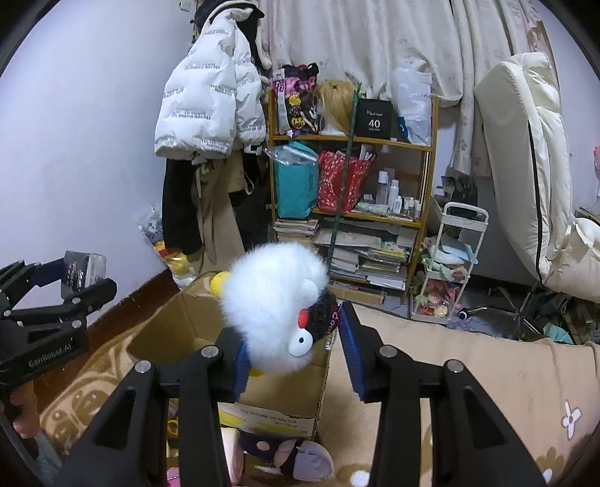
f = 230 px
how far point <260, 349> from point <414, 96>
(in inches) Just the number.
38.6
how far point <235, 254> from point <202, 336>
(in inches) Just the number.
30.6
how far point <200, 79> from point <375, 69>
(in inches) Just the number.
28.0
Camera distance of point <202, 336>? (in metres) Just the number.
0.368
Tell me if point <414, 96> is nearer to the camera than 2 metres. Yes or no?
Yes
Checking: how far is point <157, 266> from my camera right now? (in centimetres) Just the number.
113.0
